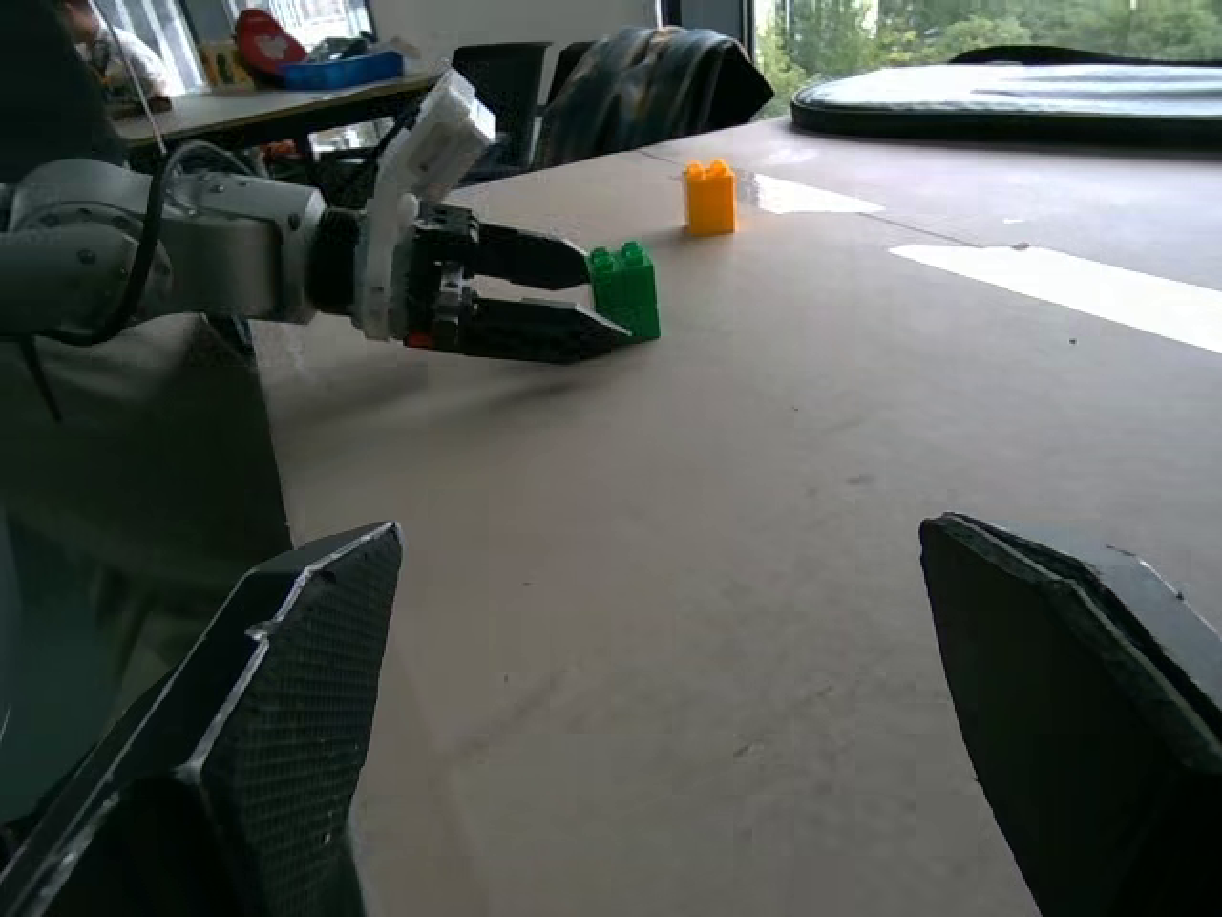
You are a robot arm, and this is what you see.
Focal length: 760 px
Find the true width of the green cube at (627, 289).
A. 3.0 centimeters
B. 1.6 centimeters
A
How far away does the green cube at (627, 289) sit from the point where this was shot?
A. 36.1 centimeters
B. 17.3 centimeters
A
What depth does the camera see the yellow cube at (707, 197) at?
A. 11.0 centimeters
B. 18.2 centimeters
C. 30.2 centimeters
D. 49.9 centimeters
D
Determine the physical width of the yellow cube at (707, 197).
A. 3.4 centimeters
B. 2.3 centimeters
A
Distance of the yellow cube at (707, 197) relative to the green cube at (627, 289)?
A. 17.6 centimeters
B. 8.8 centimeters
A
